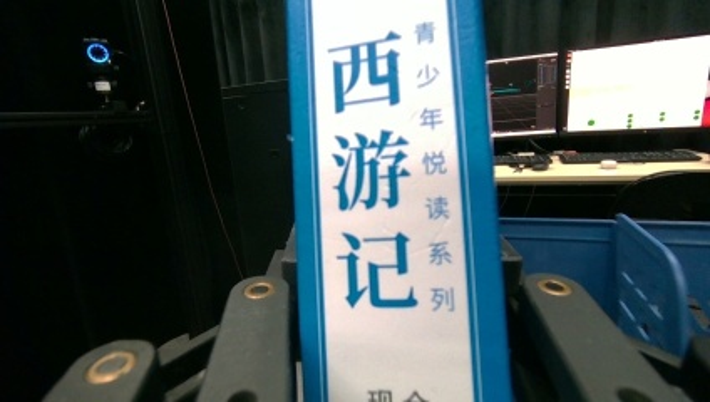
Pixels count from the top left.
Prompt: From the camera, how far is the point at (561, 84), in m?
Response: The depth is 1.568 m.

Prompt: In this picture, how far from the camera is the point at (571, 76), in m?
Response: 1.557 m from the camera.

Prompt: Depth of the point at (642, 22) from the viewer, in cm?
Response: 159.6 cm, roughly.

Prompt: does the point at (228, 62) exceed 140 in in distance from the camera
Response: No.

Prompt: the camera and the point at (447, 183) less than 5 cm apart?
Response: No.

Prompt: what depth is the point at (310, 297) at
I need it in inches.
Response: The depth is 2.8 in.

